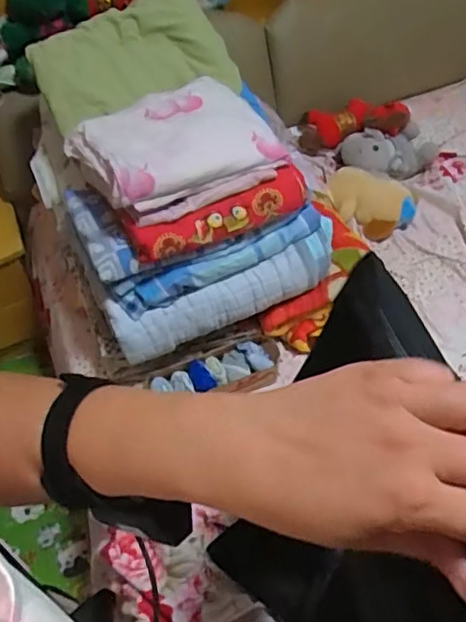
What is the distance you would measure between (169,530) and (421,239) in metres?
1.35

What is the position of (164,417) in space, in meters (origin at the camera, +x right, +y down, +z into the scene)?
(-0.035, 0.055, 0.304)

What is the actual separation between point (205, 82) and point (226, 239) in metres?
0.35

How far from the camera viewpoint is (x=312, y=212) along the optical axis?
3.916 feet

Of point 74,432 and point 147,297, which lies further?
point 147,297

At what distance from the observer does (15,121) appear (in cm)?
155.9

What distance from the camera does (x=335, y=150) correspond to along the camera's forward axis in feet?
5.87

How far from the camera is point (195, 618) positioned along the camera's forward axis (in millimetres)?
946

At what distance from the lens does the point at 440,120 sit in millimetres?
1909

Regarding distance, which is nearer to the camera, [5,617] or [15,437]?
[5,617]

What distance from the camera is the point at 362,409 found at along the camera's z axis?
271 millimetres

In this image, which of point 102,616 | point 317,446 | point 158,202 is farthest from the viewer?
point 158,202

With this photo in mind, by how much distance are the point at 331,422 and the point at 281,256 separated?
918 millimetres

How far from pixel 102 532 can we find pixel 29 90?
112.2 cm

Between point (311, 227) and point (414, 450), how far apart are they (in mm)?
961

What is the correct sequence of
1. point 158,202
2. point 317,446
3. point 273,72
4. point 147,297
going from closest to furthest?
point 317,446 < point 158,202 < point 147,297 < point 273,72

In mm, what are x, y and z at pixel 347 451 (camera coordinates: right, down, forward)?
(51, 62, 264)

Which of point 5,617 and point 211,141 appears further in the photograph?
point 211,141

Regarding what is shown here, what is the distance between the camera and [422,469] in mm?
257

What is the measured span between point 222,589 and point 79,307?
0.67 m

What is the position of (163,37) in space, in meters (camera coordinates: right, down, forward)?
(-0.158, -0.616, 1.318)

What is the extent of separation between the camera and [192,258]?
109.4cm

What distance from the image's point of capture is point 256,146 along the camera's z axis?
1.07m
